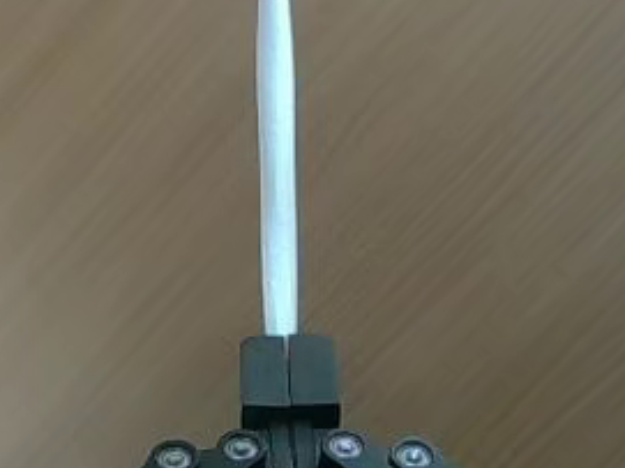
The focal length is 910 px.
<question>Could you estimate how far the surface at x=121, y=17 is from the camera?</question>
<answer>The camera is 624mm from the surface at x=121, y=17.</answer>
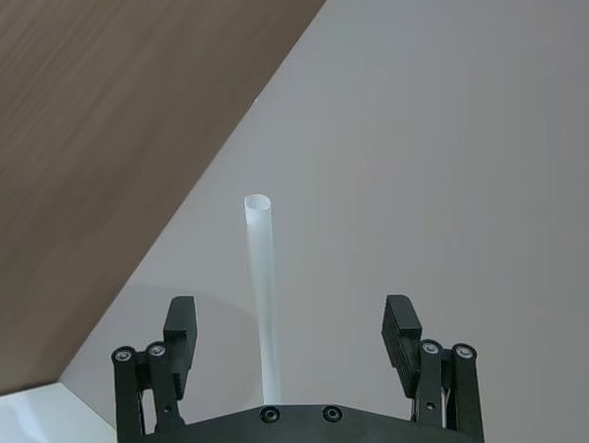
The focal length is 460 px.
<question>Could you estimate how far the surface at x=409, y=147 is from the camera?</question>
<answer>The camera is 711mm from the surface at x=409, y=147.</answer>
